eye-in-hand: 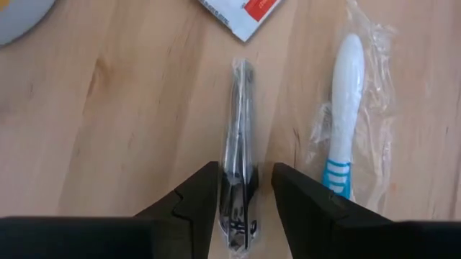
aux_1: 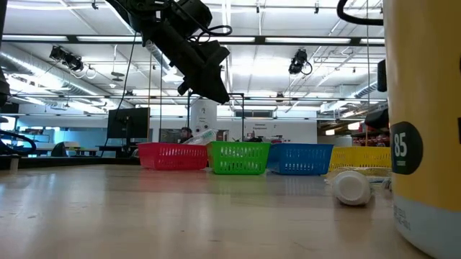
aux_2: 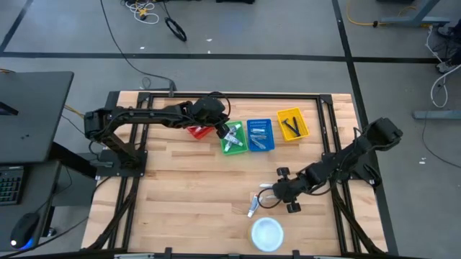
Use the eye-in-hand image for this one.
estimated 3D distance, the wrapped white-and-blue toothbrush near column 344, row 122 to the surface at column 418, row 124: 3.8 cm
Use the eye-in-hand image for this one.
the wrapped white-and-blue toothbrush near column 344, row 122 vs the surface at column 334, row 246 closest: the surface at column 334, row 246
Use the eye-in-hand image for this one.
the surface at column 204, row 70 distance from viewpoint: 11.5 cm
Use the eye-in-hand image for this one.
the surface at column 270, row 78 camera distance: 11.4 cm
